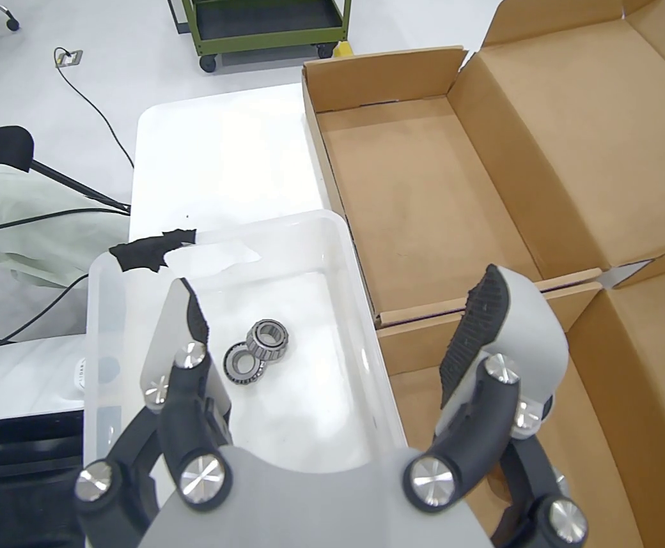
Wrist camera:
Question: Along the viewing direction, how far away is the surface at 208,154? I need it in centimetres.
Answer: The camera is 38.3 cm from the surface at 208,154.

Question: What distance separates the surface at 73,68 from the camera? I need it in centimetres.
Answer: That's 129.9 cm.

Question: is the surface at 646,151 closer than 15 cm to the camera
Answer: No

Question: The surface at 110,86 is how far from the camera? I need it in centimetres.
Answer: It's 125.2 cm away.

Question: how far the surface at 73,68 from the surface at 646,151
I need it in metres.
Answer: Roughly 1.997 m.

